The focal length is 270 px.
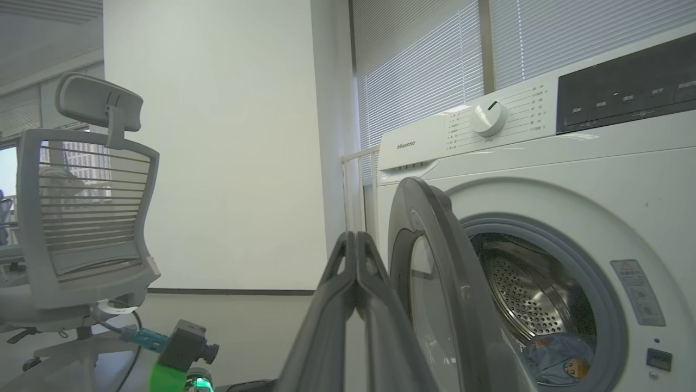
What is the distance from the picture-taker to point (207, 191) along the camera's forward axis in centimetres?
155.9

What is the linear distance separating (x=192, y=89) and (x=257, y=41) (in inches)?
19.17

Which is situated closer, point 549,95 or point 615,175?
point 615,175

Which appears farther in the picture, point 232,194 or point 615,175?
point 232,194

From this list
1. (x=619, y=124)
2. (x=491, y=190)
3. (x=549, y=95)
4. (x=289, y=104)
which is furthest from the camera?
(x=289, y=104)

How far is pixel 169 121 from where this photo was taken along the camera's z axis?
158.4cm

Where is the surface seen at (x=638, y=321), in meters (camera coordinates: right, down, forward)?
(0.342, 0.149, 0.292)

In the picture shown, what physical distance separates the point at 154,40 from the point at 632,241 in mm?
2235

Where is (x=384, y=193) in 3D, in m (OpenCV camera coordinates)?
(0.087, -0.004, 0.625)

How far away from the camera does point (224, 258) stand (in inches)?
61.43

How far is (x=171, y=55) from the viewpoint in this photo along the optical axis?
156.0cm

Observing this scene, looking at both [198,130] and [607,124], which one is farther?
[198,130]

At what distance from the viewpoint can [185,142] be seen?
5.152 ft

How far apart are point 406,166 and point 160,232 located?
1.715 metres

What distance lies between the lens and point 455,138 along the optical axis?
18.35 inches

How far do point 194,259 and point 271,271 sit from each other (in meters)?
0.504

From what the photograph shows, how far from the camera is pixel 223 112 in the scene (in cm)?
150.7

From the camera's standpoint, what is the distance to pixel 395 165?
0.595m

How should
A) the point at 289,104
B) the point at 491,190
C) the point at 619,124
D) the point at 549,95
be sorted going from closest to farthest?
1. the point at 619,124
2. the point at 549,95
3. the point at 491,190
4. the point at 289,104

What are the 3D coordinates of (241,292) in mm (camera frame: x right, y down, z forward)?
(-628, 577, 1560)

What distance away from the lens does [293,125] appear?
4.602 feet

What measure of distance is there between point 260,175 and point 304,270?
0.581 m

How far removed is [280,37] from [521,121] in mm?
1380
